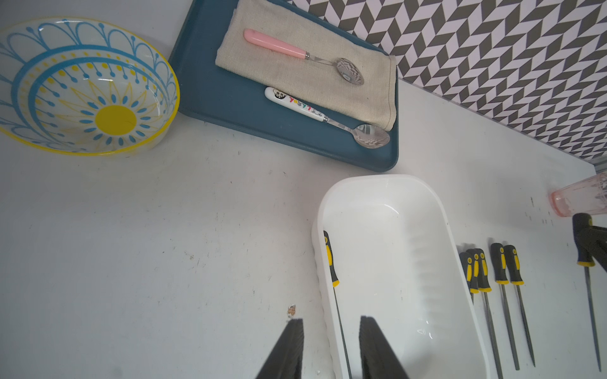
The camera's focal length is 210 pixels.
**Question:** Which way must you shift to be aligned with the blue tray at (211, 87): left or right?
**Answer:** left

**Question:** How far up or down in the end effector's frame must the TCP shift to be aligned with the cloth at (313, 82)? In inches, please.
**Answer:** 3.6 in up

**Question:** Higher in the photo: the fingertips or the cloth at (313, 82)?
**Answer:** the cloth at (313, 82)

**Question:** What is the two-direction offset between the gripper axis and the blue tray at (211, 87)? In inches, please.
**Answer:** 5.4 in left; 3.4 in up

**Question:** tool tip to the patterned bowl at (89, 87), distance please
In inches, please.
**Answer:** 12.5 in

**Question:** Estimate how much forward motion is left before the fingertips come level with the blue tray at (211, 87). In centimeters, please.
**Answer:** 24.9 cm

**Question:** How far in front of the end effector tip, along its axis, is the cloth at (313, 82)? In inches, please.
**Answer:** 11.8 in

